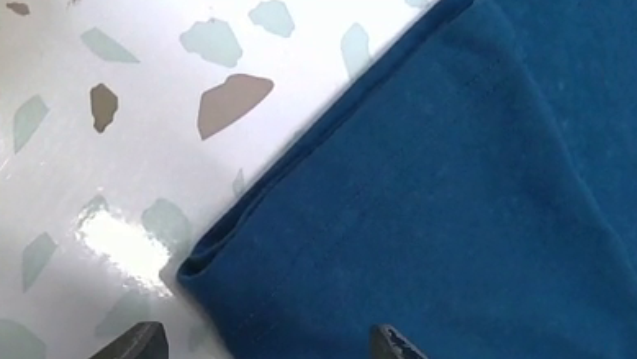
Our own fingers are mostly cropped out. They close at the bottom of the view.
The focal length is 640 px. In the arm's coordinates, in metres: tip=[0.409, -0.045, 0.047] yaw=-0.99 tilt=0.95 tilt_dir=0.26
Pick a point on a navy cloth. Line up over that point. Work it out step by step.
Navy cloth: pixel (560, 189)
Spot straight below the gripper: (217, 327)
Gap right in the image ≈ 0.132 m
Gap up in the image ≈ 0.046 m
Image right, in the arm's axes = (cos(yaw), sin(yaw)) = (cos(-0.99), sin(-0.99)) = (0.549, -0.836)
Image up, in the arm's axes = (-sin(yaw), cos(yaw)) = (0.836, 0.549)
Move = gap right × image right + gap up × image up = 0.132 × (0.549, -0.836) + 0.046 × (0.836, 0.549) = (0.111, -0.085) m
Goal = tip + move = (0.409, -0.045) + (0.111, -0.085) = (0.520, -0.130) m
Distance to move = √(0.111² + (-0.085)²) = 0.140 m
Lined up already (within 0.02 m)? 0.140 ≥ 0.02, so no
